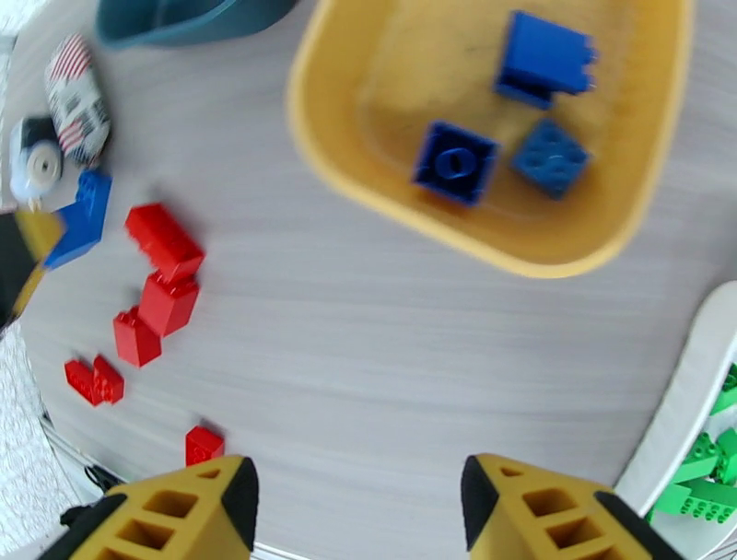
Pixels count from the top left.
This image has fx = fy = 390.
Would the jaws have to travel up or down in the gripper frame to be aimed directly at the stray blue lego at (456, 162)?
In the gripper's frame, pointing straight at the stray blue lego at (456, 162) requires the gripper to move up.
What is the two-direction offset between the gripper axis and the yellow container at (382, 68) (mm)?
It's 7 mm to the right and 103 mm up.
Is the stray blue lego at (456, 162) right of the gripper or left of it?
I'd say right.
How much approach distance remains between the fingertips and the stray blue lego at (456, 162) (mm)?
118 mm or so.
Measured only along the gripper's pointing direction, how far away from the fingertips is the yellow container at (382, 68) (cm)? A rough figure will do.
Roughly 17 cm.
